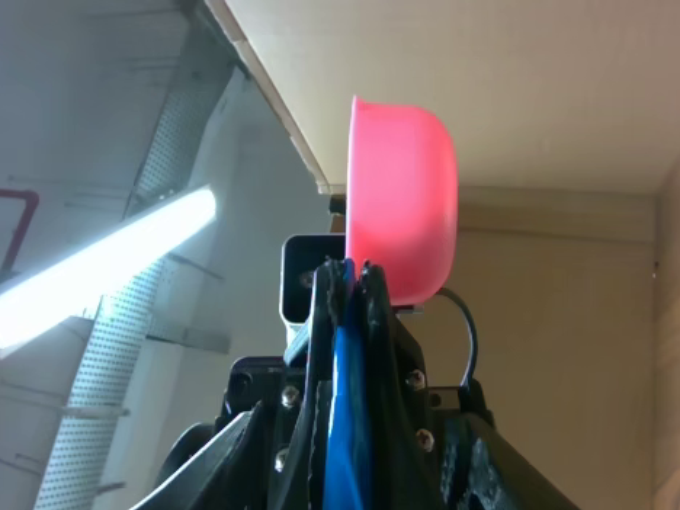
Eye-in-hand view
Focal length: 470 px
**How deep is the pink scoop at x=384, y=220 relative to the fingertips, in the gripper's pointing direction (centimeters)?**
5.4

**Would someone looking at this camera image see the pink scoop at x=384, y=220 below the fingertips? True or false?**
False.

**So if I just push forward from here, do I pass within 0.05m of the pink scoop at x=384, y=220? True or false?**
True.

